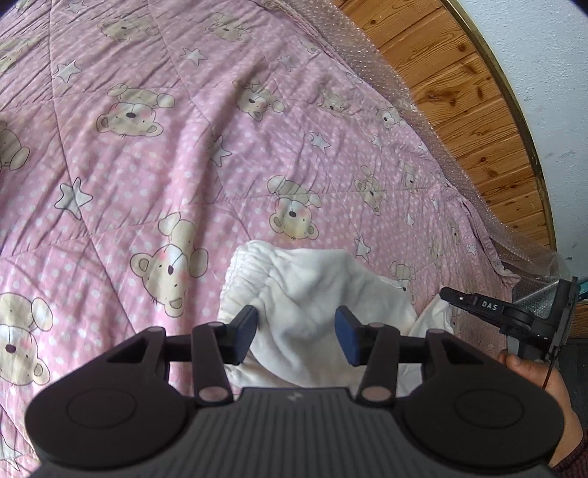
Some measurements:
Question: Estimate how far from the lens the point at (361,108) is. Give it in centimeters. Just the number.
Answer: 36.1

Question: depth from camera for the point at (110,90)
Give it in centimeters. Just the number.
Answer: 15.3

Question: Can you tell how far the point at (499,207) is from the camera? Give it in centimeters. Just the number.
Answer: 53.1

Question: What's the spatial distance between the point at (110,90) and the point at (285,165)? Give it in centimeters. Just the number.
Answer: 17.2

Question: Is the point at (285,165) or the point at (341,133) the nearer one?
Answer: point at (285,165)

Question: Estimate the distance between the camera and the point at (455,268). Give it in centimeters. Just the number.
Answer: 44.4

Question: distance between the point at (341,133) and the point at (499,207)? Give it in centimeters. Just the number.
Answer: 49.1

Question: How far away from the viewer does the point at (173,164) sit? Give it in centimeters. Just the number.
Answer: 17.6

